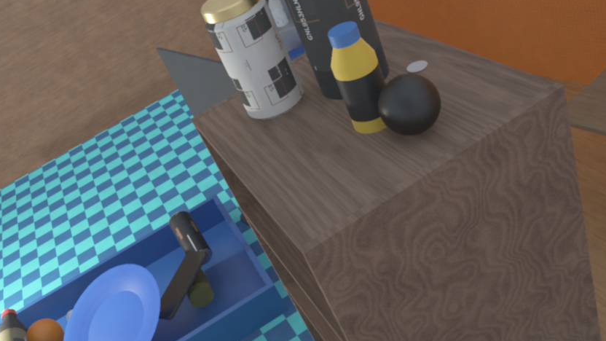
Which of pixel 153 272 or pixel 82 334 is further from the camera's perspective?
pixel 153 272

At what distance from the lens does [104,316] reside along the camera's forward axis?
1277 mm

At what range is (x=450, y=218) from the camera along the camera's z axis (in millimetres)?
594

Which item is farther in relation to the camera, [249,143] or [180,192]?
[180,192]

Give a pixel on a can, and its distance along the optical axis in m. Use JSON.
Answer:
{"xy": [189, 234], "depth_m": 1.356}

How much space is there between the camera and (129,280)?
1.29 meters

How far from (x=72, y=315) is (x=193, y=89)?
562mm

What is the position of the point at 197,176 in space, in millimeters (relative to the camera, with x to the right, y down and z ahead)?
(-303, 18, 1745)

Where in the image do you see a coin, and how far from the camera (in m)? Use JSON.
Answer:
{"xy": [416, 67], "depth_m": 0.716}

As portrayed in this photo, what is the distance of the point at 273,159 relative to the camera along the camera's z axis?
674 mm

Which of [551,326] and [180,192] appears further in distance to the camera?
[180,192]

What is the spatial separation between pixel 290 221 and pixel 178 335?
780 millimetres

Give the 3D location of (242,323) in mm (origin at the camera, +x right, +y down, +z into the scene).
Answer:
(-115, 293, 1171)

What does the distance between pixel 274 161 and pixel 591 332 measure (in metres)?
0.47

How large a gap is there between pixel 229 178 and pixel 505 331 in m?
0.42

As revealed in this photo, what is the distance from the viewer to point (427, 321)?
2.099 ft

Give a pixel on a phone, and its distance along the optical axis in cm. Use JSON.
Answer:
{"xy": [180, 283], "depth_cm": 125.8}

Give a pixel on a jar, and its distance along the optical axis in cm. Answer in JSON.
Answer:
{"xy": [252, 51], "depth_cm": 69.3}

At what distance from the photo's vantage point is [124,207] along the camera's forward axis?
1758 mm

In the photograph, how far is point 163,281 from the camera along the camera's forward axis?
4.643ft

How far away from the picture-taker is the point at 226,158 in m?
0.71
